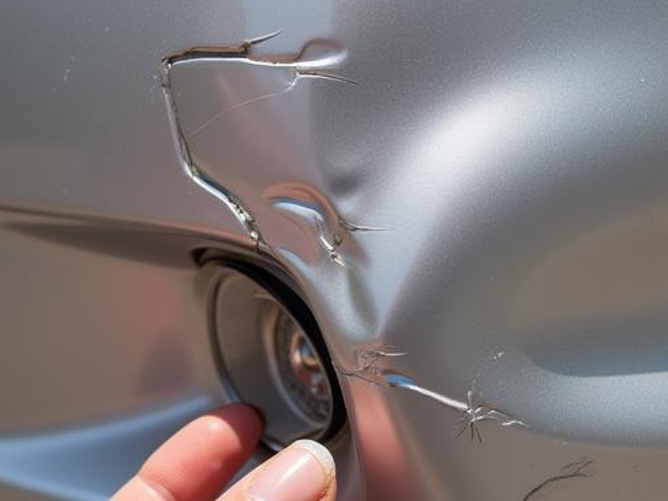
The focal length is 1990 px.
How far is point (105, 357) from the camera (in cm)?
92.5
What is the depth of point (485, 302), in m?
0.79
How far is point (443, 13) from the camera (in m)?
0.78
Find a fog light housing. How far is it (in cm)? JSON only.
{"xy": [272, 354], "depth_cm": 90.2}
